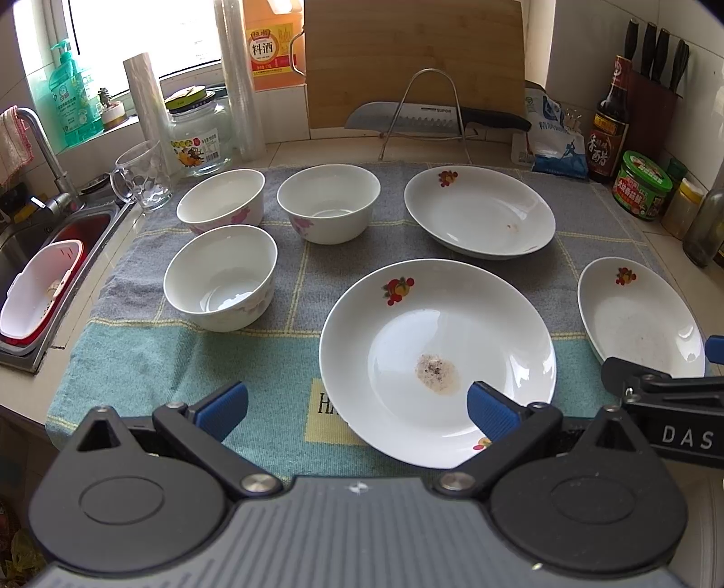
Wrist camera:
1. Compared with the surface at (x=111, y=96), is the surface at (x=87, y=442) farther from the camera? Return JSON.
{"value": false}
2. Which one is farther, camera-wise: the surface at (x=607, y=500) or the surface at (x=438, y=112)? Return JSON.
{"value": "surface at (x=438, y=112)"}
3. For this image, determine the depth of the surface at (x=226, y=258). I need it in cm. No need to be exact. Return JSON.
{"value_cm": 32}
